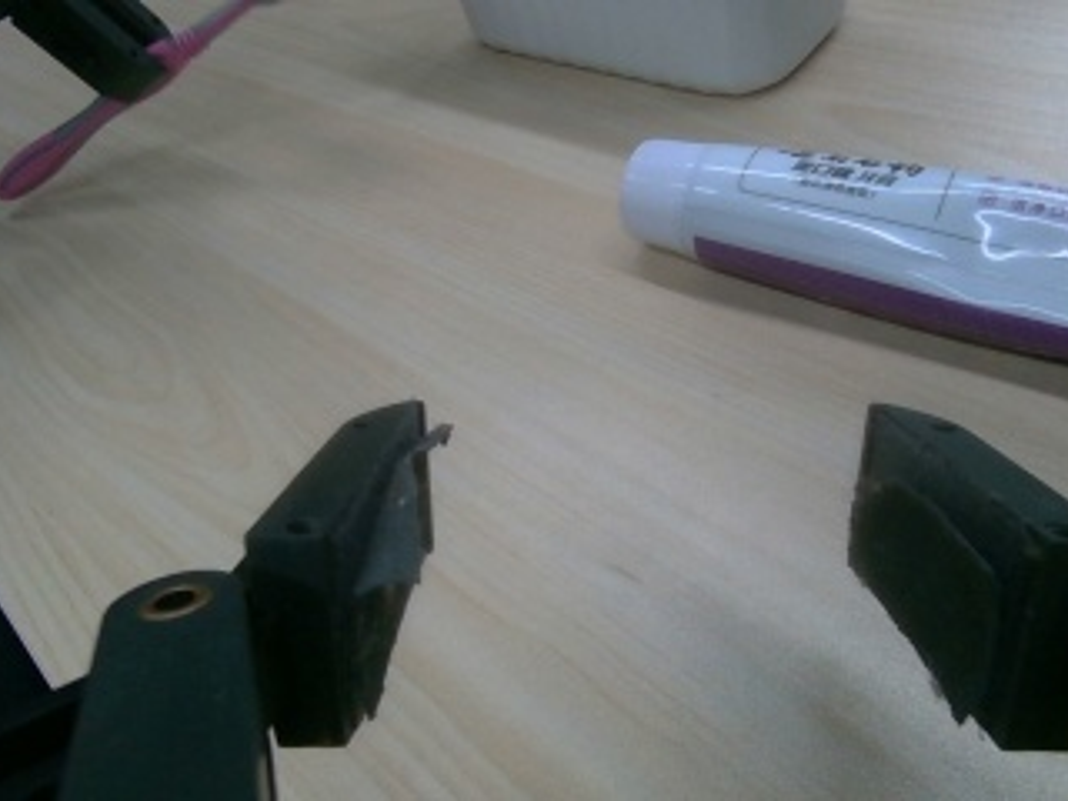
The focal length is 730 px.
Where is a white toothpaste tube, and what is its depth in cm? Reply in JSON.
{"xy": [1036, 268], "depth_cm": 14.6}
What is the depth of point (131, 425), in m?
0.212
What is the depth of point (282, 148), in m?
0.289
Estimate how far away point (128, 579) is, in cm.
17.9
